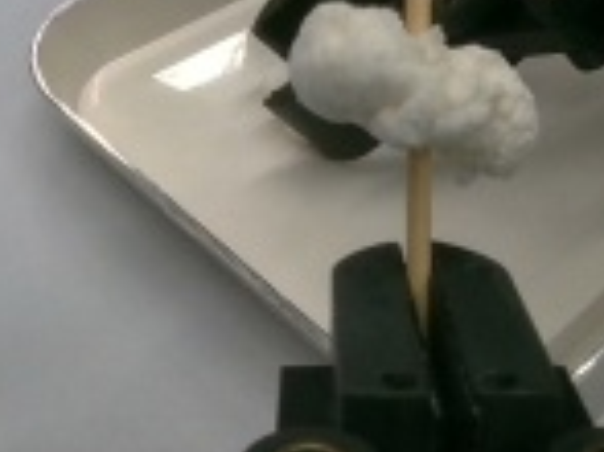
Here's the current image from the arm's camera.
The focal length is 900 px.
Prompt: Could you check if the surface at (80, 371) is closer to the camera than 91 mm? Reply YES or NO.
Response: NO

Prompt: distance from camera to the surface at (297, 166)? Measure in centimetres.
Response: 21.1 cm

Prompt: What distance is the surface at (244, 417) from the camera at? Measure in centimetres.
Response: 16.7 cm

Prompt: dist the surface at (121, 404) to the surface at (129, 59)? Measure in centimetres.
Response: 10.2 cm

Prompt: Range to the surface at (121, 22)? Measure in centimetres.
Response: 23.1 cm

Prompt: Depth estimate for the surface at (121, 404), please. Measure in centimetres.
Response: 16.8 cm

